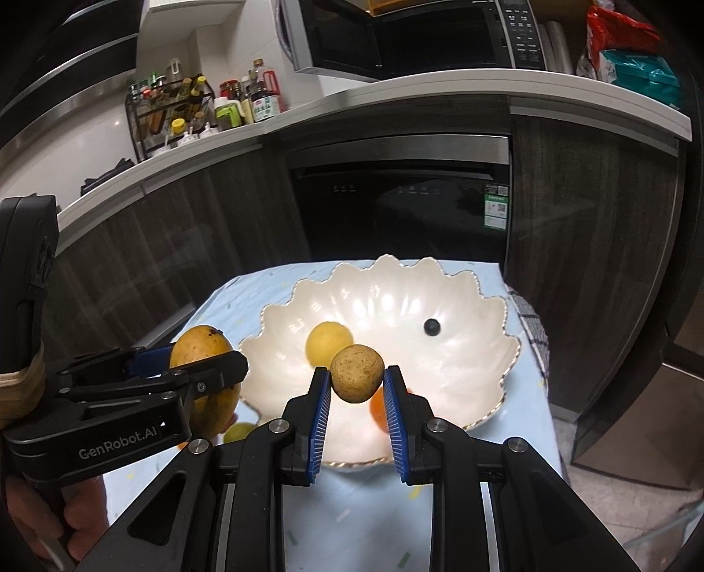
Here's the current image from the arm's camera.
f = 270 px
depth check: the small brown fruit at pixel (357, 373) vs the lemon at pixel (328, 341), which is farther The lemon
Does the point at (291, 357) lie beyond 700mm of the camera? No
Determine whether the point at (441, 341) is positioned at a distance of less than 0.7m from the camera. Yes
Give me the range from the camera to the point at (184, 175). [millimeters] Roughly 504mm
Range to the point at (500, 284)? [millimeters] Roughly 359mm
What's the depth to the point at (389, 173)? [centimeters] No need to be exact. Roughly 51cm
